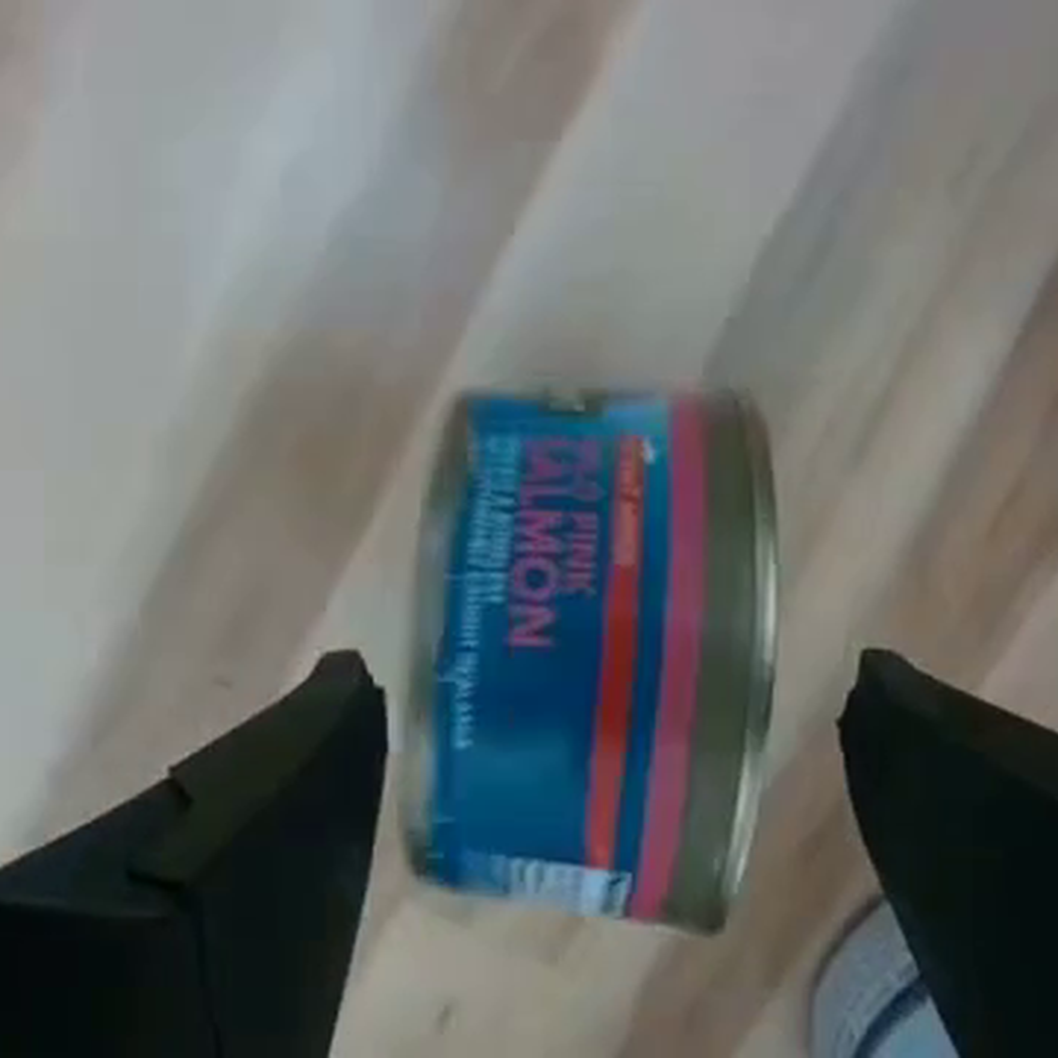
(1) width check, the blue-labelled salmon tin vs 22 millimetres: is it wider
Yes or no?
Solution: yes
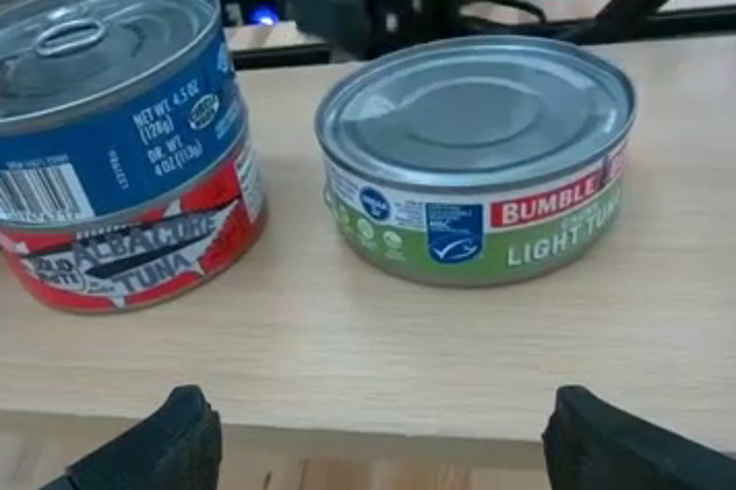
(2) width check, the single green-label tin vs 32 millimetres: is it wider
Yes or no?
Solution: yes
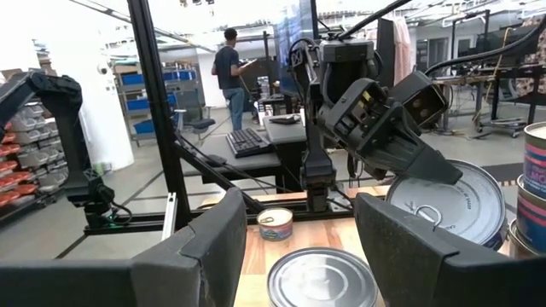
(3) width check, the gold-topped tin vs 100 millimetres: is it wider
Yes or no?
Solution: no
